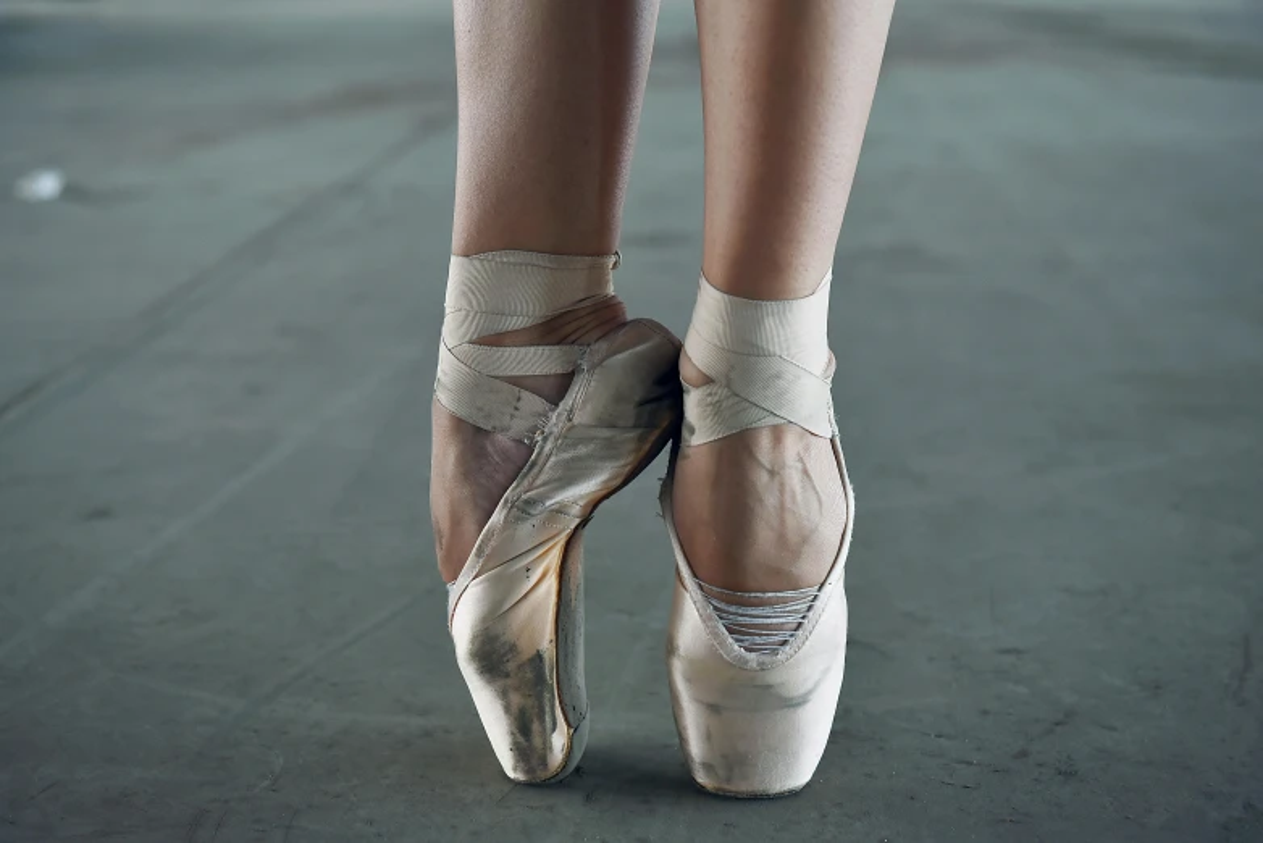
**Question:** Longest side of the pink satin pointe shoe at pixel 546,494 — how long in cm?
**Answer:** 24.0 cm

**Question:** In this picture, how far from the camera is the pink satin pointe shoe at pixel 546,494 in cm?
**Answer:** 92.3 cm

